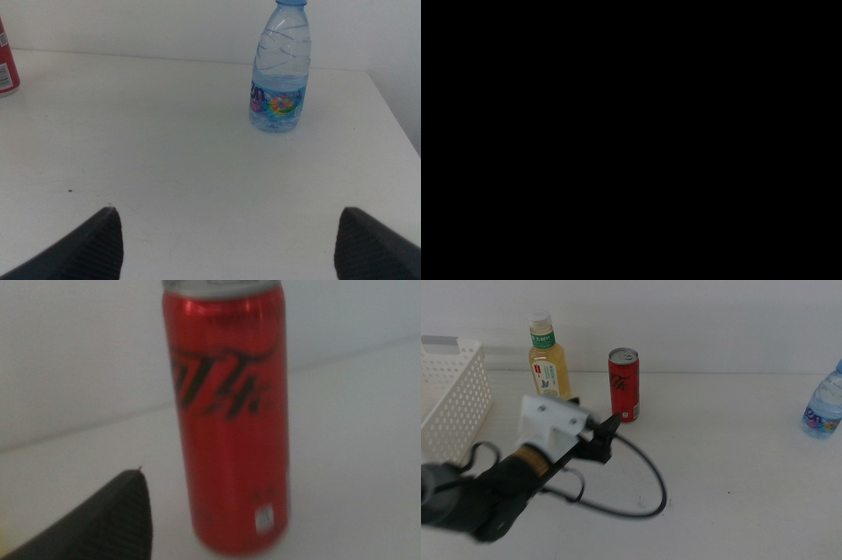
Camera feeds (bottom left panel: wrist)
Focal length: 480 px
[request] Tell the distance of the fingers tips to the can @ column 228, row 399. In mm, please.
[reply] approximately 98 mm
